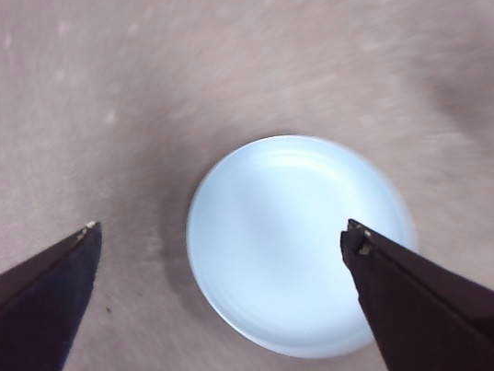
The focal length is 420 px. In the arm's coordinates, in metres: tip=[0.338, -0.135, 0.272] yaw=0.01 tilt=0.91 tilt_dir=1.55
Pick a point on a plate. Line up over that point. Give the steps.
Plate: at (272, 207)
Spot straight below the gripper: (215, 353)
Error right in the picture ≈ 0.055 m
Error up in the picture ≈ 0.124 m
Picture right, in the arm's axes = (cos(yaw), sin(yaw)) = (cos(0.01), sin(0.01)) = (1.000, 0.010)
Picture up, in the arm's axes = (-sin(yaw), cos(yaw)) = (-0.010, 1.000)
Move = error right × picture right + error up × picture up = 0.055 × (1.000, 0.010) + 0.124 × (-0.010, 1.000) = (0.054, 0.125) m
Target = tip + move = (0.338, -0.135) + (0.054, 0.125) = (0.392, -0.010) m
Length of the move = √(0.054² + 0.125²) = 0.136 m
Lined up already (within 0.02 m)? 0.136 ≥ 0.02, so no
